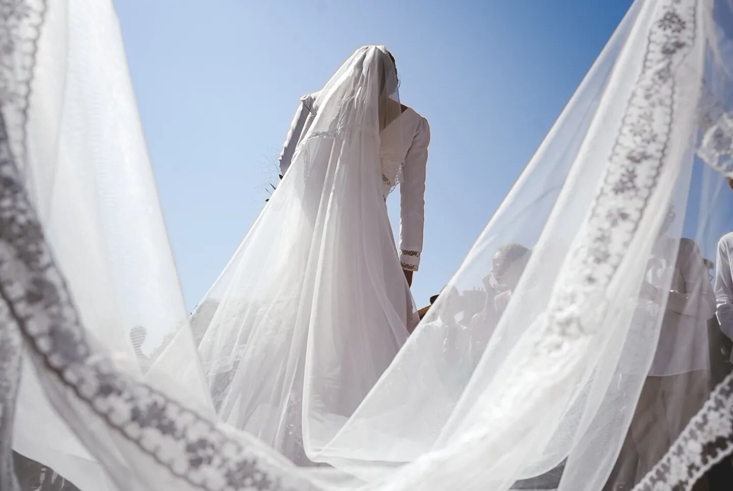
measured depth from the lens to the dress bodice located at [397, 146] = 3.30 m
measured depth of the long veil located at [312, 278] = 2.91 m
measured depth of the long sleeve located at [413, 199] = 3.38 m
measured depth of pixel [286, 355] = 2.78 m
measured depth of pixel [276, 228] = 3.09 m
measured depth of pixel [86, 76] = 1.99 m
